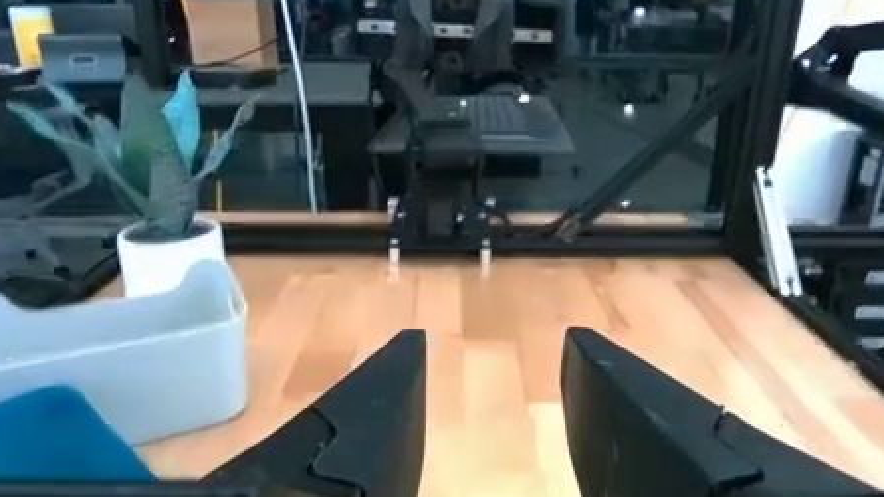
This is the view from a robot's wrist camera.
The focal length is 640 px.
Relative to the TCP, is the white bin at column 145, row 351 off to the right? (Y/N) N
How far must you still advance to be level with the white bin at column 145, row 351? 266 mm
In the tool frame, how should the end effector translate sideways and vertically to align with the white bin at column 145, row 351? left: 200 mm, down: 147 mm
